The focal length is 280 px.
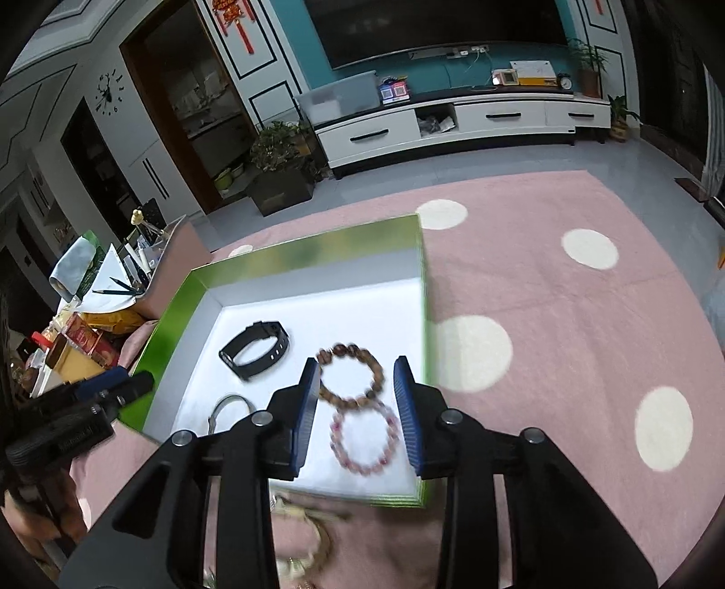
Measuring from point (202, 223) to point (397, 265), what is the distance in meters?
2.58

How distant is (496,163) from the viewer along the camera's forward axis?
1.29 m

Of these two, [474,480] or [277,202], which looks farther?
[277,202]

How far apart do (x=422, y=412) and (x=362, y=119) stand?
5.494 ft

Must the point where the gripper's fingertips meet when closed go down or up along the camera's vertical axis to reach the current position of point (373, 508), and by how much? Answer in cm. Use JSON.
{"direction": "down", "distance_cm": 10.3}

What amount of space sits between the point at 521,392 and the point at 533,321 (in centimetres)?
6.4

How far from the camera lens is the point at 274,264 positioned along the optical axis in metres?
0.28

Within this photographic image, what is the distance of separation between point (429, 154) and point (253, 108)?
129.9cm

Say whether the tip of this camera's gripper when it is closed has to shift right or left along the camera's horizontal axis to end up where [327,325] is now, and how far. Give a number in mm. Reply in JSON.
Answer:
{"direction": "left", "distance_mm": 31}

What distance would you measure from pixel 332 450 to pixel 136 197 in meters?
3.36

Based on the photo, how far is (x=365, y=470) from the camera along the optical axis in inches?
6.33

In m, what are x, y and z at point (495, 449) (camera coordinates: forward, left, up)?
(0.066, -0.040, -0.046)

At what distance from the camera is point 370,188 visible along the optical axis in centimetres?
148.3

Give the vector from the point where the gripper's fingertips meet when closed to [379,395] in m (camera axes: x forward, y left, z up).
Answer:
(0.068, -0.015, -0.038)

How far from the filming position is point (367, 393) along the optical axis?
0.654 feet

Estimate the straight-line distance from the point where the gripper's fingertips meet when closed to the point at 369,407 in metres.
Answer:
0.08

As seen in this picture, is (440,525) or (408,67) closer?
(440,525)

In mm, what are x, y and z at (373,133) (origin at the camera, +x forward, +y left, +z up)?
(1447, -85, 943)

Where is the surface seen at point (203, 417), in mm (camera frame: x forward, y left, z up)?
(232, 158, -125)

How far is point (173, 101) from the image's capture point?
8.221ft

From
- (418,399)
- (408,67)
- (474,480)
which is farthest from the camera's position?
(408,67)

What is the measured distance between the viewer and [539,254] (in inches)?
9.43

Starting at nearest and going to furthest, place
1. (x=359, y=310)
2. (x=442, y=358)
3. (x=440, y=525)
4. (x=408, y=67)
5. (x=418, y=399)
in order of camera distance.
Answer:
1. (x=418, y=399)
2. (x=440, y=525)
3. (x=442, y=358)
4. (x=359, y=310)
5. (x=408, y=67)

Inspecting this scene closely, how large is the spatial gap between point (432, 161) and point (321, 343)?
1587mm

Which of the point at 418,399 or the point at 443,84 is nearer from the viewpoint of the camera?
the point at 418,399

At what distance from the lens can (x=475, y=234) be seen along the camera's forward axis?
0.29 meters

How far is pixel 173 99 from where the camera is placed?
249.8 cm
